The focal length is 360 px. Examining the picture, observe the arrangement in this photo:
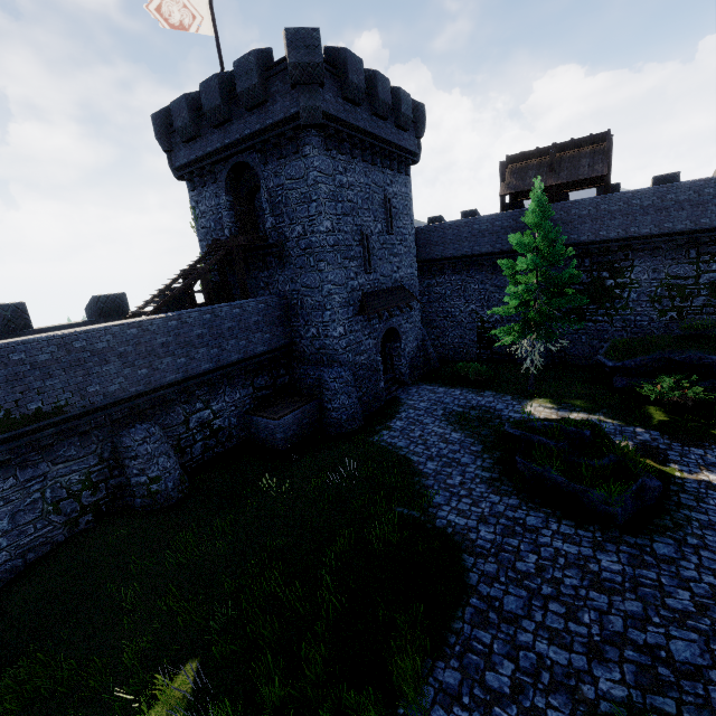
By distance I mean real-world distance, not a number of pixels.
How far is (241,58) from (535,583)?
21.2 metres

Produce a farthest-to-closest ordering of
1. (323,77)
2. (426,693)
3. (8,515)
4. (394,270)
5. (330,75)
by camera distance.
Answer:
(394,270), (330,75), (323,77), (8,515), (426,693)

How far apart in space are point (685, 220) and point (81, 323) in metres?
30.3

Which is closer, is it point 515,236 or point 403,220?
point 515,236

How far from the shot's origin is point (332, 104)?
51.3 ft

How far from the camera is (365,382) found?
1939cm

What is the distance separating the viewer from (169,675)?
752cm

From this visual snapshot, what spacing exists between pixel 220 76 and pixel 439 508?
20338 millimetres

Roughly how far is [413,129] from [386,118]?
3.95 meters

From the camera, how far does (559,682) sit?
6.31m

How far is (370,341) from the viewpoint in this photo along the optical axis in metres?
20.1

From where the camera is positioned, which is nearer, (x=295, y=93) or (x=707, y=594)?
(x=707, y=594)

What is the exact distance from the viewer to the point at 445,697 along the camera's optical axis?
6332 mm

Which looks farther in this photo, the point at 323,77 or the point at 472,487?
the point at 323,77

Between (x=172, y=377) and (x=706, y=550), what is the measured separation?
54.9 feet

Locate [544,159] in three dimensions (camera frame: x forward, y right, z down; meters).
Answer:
(23.86, 12.41, -13.23)

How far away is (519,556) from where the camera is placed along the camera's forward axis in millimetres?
8969

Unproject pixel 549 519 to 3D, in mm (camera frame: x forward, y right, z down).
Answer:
(9961, 5338, 4498)

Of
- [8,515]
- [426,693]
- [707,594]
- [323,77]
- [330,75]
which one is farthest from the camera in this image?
[330,75]

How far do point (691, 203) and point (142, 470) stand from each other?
29167 millimetres

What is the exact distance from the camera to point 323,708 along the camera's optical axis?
20.4 feet

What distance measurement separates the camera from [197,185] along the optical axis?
66.6 feet

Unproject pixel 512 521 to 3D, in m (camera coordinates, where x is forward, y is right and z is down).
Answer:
(10.11, 4.38, 4.63)
